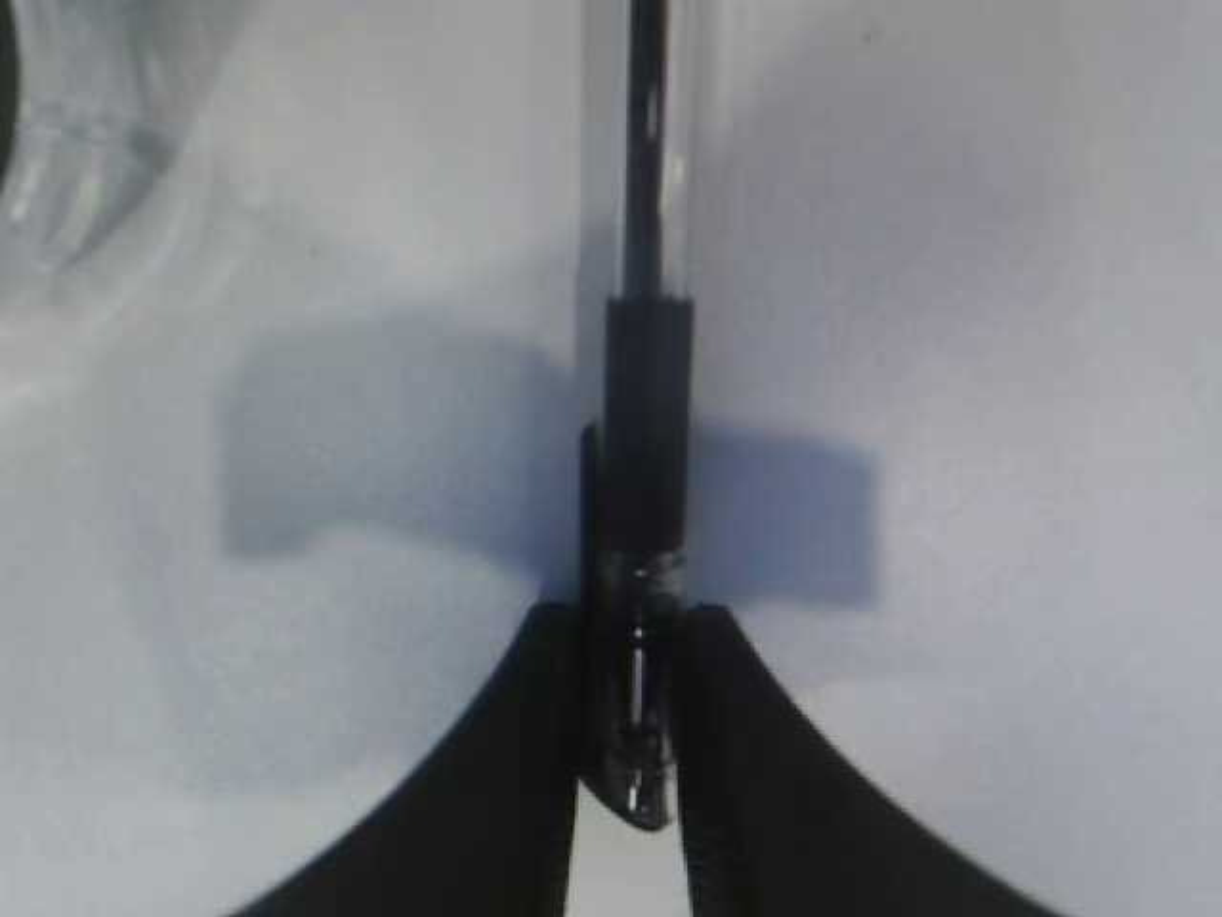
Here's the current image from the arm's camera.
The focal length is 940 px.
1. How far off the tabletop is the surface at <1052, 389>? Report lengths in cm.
0.0
